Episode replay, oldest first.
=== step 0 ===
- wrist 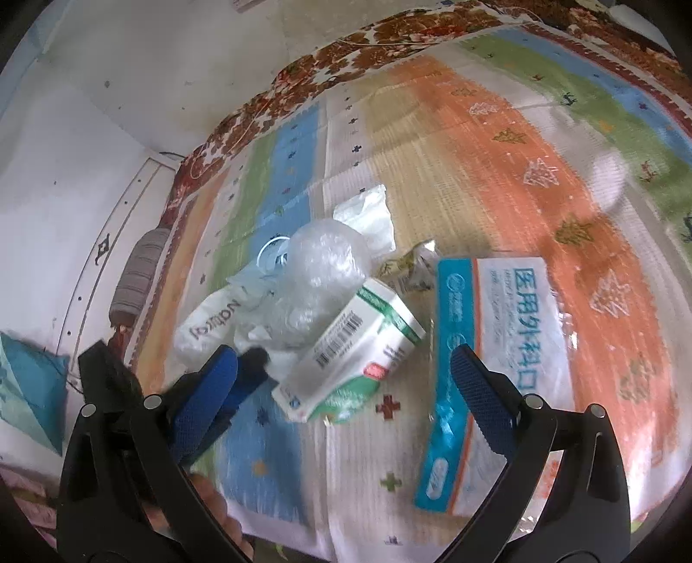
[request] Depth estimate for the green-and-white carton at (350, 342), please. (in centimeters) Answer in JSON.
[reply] {"estimate_cm": 14.6}
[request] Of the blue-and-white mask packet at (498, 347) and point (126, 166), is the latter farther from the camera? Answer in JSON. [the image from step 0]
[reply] {"estimate": true}
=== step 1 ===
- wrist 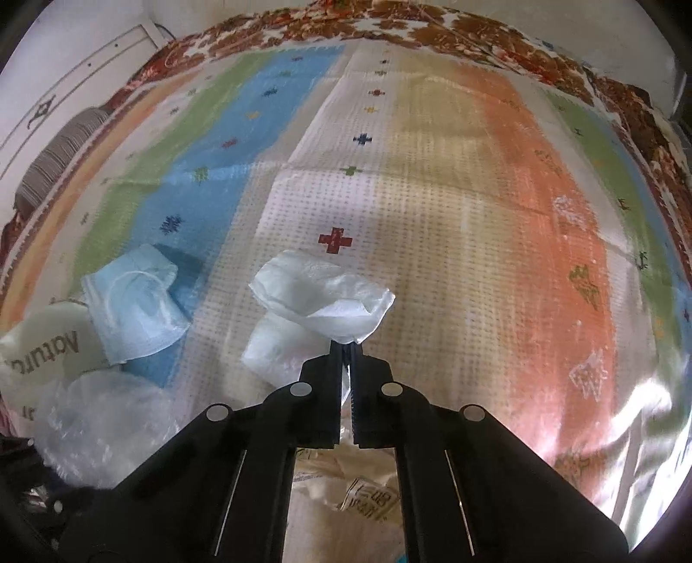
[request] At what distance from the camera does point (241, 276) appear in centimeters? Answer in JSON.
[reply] {"estimate_cm": 16.2}
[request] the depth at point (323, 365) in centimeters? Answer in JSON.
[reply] {"estimate_cm": 9.3}
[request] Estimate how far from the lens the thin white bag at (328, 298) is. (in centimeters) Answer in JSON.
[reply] {"estimate_cm": 11.9}
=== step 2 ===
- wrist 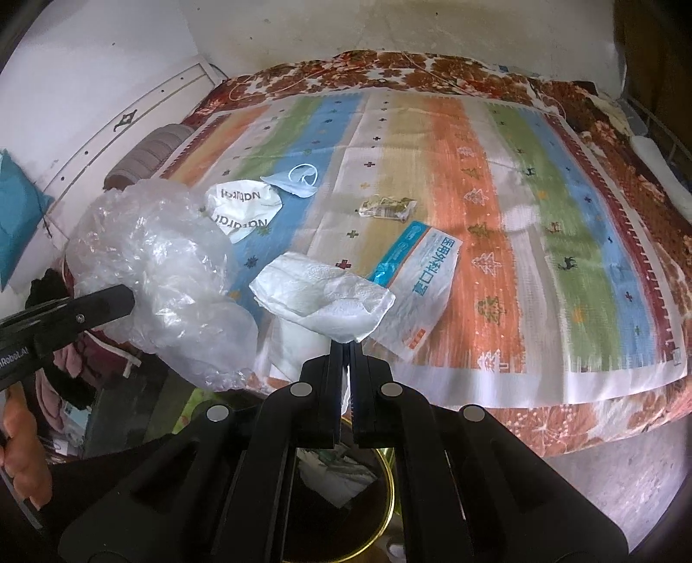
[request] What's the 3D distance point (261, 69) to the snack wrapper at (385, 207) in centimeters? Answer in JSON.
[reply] {"estimate_cm": 125.8}
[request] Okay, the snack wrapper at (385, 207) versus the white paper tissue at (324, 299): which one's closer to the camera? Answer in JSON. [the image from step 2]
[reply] {"estimate": "white paper tissue"}
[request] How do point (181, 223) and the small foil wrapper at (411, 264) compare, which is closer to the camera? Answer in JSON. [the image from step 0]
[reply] {"estimate": "small foil wrapper at (411, 264)"}
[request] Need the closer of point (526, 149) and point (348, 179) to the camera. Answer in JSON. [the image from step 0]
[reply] {"estimate": "point (526, 149)"}
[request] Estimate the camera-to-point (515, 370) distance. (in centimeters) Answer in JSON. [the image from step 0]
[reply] {"estimate_cm": 12.9}
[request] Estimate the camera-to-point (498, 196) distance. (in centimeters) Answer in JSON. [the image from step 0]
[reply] {"estimate_cm": 21.1}
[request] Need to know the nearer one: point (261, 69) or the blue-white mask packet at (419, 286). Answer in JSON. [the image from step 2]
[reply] {"estimate": "blue-white mask packet at (419, 286)"}
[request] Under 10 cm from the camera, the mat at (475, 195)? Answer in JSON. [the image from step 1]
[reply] {"estimate": false}
